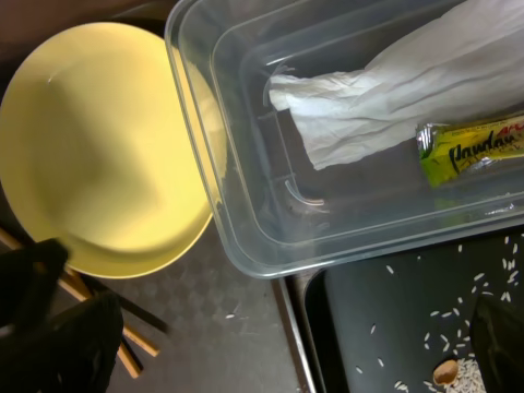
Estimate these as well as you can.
Straight-line distance, gripper fingertips to the white napkin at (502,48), in inches? Answer: 8.3
